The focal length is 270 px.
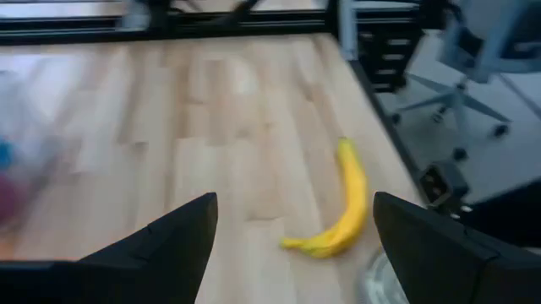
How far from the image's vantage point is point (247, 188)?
356 mm

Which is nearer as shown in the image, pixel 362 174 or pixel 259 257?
pixel 259 257

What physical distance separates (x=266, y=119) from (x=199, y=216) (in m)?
0.359

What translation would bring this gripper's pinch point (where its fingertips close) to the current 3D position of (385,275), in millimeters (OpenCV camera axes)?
(96, 96, 148)

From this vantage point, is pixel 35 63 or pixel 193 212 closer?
pixel 193 212

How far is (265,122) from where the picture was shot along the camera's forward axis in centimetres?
43.2

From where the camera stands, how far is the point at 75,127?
0.408 metres

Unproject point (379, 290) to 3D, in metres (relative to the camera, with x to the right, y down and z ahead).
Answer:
(0.097, 0.125, 0.249)

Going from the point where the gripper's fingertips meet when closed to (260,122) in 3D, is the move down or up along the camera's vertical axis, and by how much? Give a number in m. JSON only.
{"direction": "up", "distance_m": 0.070}

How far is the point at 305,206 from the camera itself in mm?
343

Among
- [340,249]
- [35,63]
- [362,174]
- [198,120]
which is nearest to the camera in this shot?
[340,249]

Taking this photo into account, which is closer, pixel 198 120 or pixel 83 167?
pixel 83 167

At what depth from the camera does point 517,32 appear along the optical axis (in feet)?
3.449

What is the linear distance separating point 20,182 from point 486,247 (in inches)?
17.58

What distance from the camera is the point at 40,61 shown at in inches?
19.80

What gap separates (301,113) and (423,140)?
1.360 m

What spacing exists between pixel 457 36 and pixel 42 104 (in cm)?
145.3

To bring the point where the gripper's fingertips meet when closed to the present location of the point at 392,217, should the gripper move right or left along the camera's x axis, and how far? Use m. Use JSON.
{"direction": "right", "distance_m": 0.031}

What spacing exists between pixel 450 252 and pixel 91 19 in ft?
2.373

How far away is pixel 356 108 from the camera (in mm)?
460

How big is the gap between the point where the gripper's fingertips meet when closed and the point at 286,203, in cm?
23.9

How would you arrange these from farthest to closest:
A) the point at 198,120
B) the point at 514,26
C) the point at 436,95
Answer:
the point at 436,95
the point at 514,26
the point at 198,120

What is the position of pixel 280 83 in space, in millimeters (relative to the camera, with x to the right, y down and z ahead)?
(13, -129, 493)

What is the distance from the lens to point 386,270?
10.24 inches

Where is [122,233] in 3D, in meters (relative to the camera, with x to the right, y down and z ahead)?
(-0.172, 0.091, 0.312)

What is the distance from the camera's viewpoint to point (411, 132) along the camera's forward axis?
1.577m

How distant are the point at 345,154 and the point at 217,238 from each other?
0.633ft
